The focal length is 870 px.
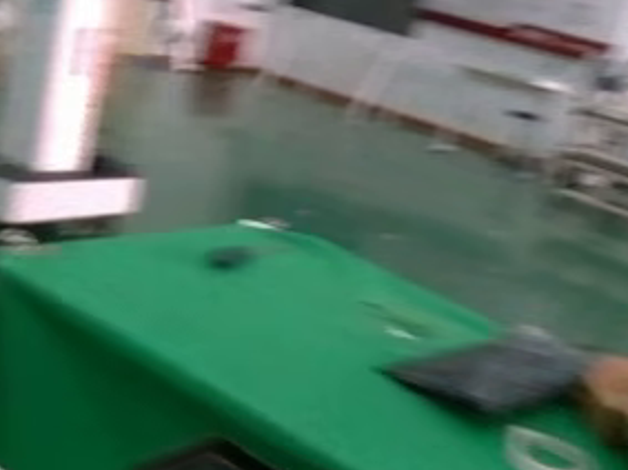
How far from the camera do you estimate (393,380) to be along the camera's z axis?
107.2 cm

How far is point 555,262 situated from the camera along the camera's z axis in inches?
201.96

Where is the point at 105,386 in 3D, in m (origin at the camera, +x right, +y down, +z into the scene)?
(-0.245, 0.180, 1.027)

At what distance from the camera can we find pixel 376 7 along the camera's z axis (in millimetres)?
8300

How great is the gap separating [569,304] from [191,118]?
3554 mm

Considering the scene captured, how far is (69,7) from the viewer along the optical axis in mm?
3134

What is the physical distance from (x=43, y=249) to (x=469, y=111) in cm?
694.5

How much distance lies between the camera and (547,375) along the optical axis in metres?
1.093

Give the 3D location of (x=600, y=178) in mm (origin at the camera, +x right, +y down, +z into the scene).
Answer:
(2237, -440, 6729)

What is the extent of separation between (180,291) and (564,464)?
54.9cm

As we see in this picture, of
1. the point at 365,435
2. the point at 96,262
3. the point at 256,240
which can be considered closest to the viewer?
the point at 365,435

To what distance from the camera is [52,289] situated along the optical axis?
1.087 meters

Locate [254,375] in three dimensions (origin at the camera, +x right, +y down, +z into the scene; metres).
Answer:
(-0.068, 0.161, 0.990)

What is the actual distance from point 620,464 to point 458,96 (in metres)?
7.106

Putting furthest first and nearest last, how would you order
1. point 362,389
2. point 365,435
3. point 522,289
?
point 522,289
point 362,389
point 365,435

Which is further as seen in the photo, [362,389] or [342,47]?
[342,47]

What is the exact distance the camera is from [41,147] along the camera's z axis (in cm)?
324.7

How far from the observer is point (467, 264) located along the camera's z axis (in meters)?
4.605

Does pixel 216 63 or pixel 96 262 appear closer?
pixel 96 262

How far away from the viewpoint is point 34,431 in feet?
3.712

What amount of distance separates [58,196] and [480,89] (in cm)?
525.0

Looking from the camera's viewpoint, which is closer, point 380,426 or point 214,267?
point 380,426

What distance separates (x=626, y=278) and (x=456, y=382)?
14.674ft
